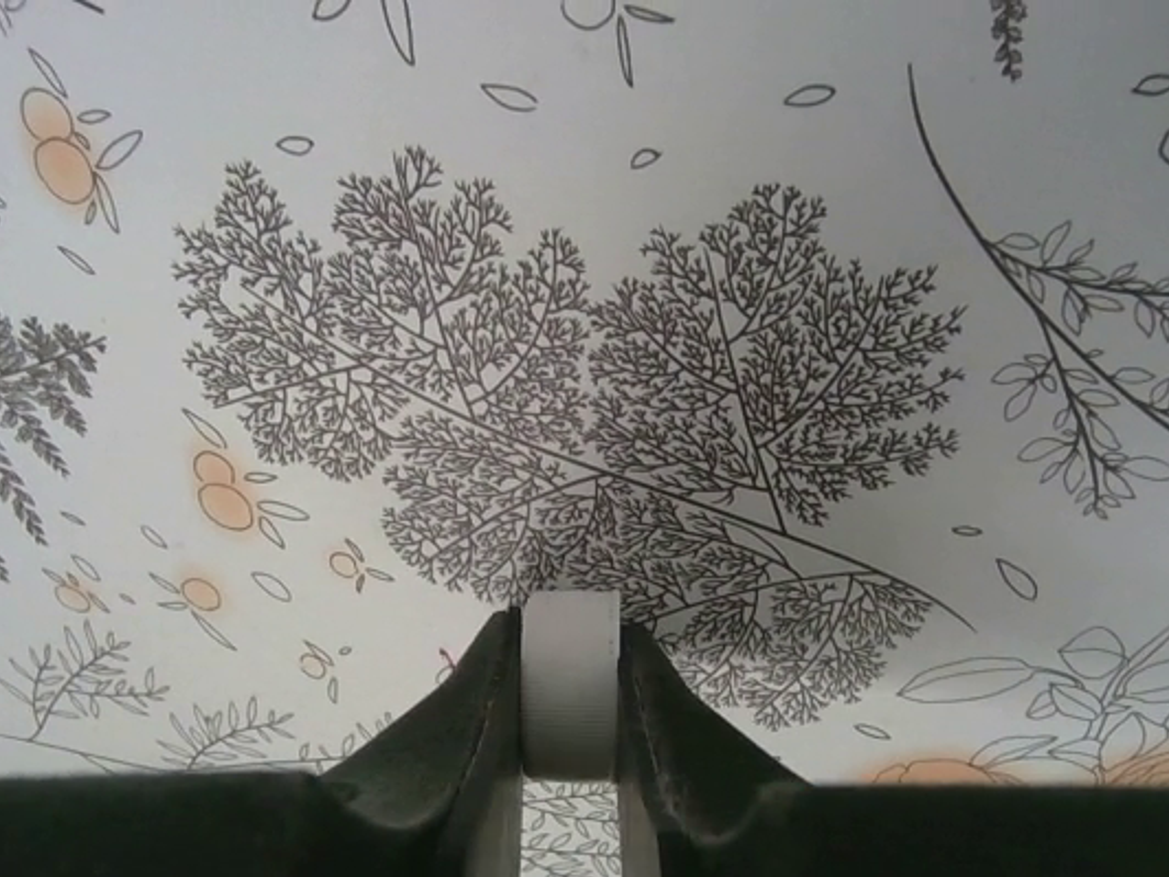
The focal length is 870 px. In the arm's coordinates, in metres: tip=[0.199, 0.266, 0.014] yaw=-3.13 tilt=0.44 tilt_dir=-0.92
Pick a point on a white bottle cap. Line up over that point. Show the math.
White bottle cap: at (570, 686)
Going straight down, the gripper lands at: (581, 621)
Offset right in the image ≈ 0.005 m
Offset up in the image ≈ 0.004 m
Image right, in the arm's axes = (cos(yaw), sin(yaw)) = (cos(-3.13), sin(-3.13)) = (-1.000, -0.012)
Image up, in the arm's axes = (-sin(yaw), cos(yaw)) = (0.012, -1.000)
Move = offset right * image right + offset up * image up = 0.005 * (-1.000, -0.012) + 0.004 * (0.012, -1.000) = (-0.005, -0.004) m
Target = tip + move = (0.199, 0.266) + (-0.005, -0.004) = (0.194, 0.262) m
Distance to move = sqrt((-0.005)^2 + (-0.004)^2) = 0.006 m
Lined up already (within 0.02 m)? 0.006 < 0.02, so yes
